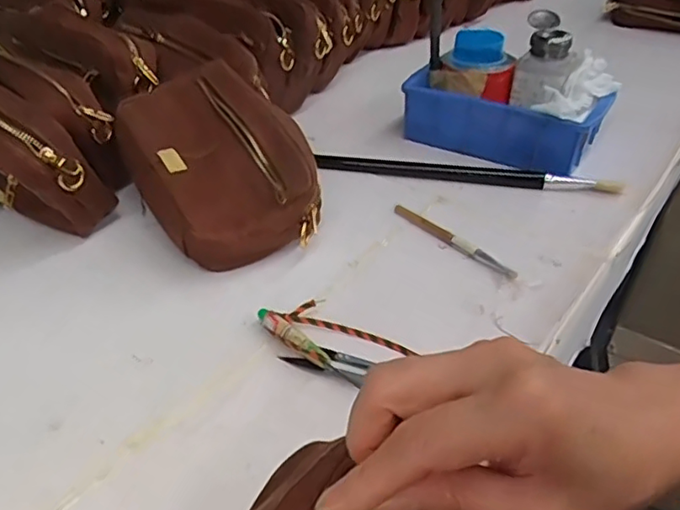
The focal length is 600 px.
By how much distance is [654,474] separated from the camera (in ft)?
0.71

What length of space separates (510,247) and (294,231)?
0.576 ft

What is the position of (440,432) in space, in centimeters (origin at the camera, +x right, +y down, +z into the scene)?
(3.3, 5.9, 19.8)

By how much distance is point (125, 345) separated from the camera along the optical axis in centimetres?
41.0

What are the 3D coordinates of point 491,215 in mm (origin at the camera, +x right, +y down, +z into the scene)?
(134, -36, 534)

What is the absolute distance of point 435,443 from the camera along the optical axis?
198 millimetres

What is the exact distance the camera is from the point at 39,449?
342 millimetres

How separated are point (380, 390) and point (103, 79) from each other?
0.49 metres

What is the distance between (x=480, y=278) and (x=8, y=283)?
368 mm

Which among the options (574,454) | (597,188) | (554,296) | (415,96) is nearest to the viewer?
(574,454)

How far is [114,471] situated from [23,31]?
0.51 metres

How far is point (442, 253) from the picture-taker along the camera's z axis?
0.49 metres

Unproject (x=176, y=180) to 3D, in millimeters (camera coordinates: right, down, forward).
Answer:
(-130, -59, 478)

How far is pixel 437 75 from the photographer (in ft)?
2.13

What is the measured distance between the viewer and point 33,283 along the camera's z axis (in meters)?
0.47

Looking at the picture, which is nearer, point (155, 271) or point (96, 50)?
point (155, 271)

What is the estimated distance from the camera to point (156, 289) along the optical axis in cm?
45.7

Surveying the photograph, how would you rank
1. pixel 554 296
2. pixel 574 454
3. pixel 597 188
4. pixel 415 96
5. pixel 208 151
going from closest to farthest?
pixel 574 454 → pixel 554 296 → pixel 208 151 → pixel 597 188 → pixel 415 96

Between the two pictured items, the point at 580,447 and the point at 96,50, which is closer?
the point at 580,447

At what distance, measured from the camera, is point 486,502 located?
0.693 feet

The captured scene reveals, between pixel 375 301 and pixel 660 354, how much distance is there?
0.74 m

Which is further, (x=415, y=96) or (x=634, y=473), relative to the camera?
(x=415, y=96)

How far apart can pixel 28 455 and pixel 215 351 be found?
0.410 ft
